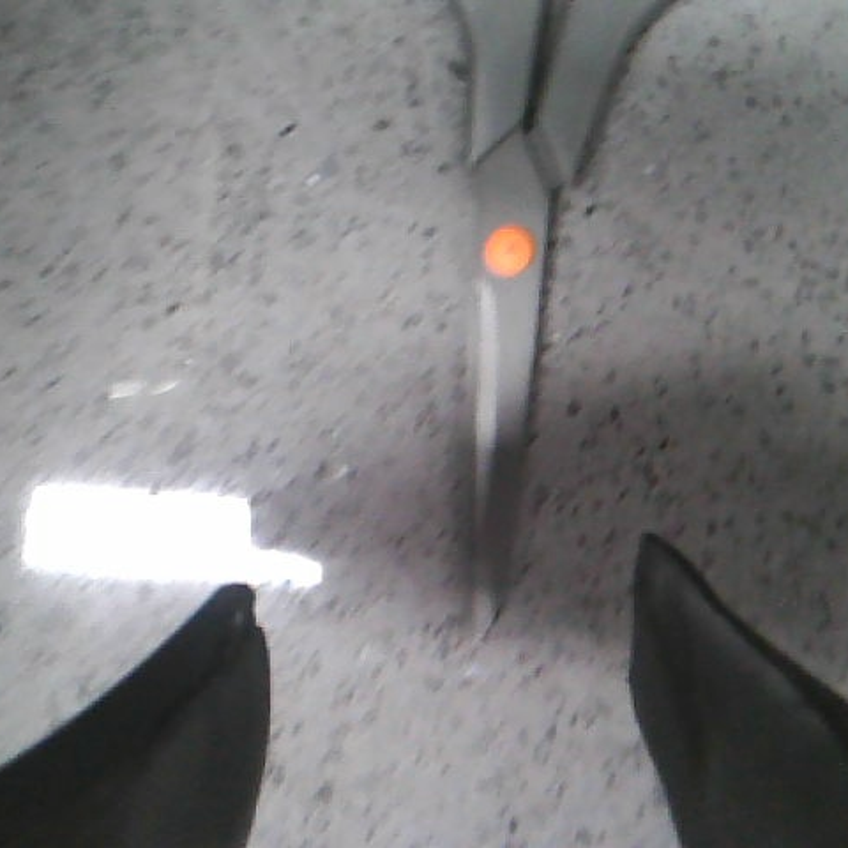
<question>Quick one: in the hand's frame, is the scissors up or down from the tool line, and how far (centimetres)? Tell me briefly.</question>
<answer>6.8 cm up.</answer>
<question>Right or left: which way to slide the gripper toward the scissors? Tell me briefly.</question>
<answer>Right.</answer>
<question>camera to the scissors distance pls
Use centimetres. Tell me briefly.</question>
<answer>Its depth is about 17.9 cm.</answer>
